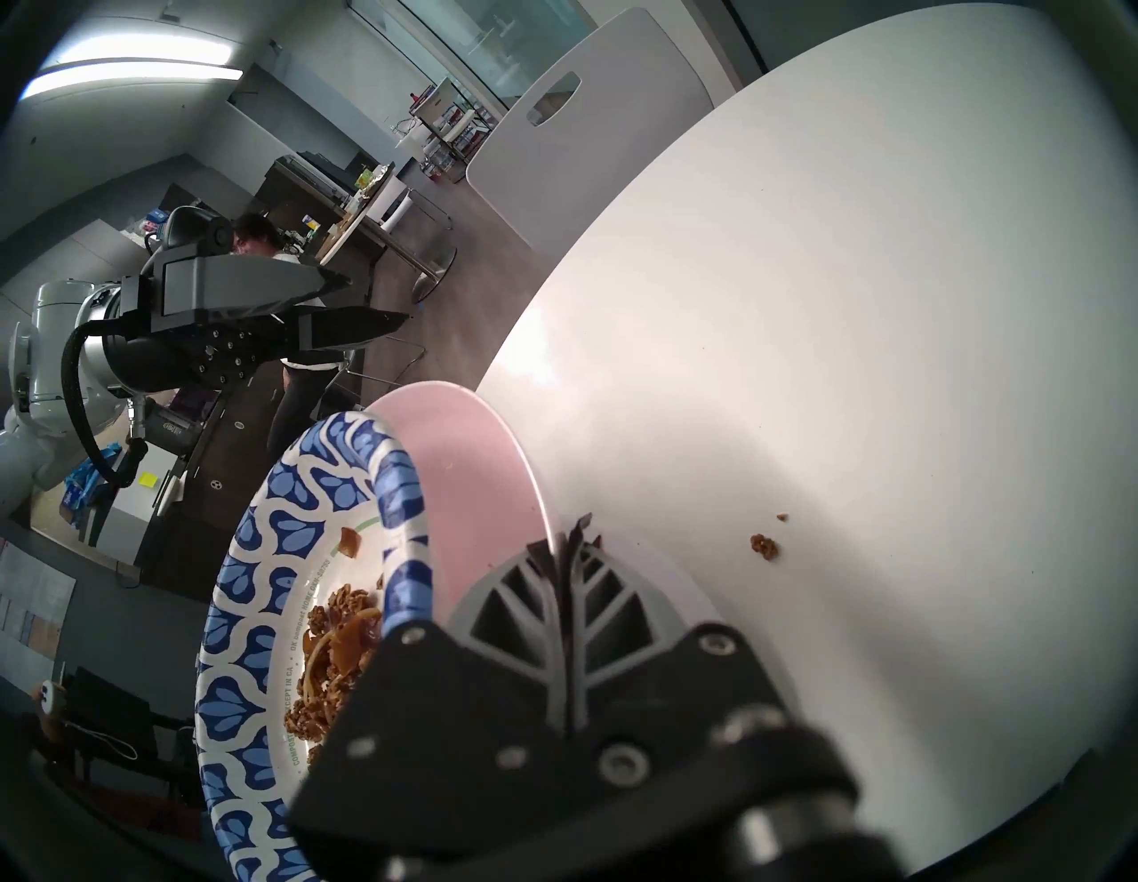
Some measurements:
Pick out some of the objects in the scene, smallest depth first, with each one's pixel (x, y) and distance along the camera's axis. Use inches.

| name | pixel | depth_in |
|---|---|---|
| brown granola piece | [768, 548] | 7.0 |
| brown granola piece | [349, 544] | 7.5 |
| white plastic chair | [636, 93] | 28.1 |

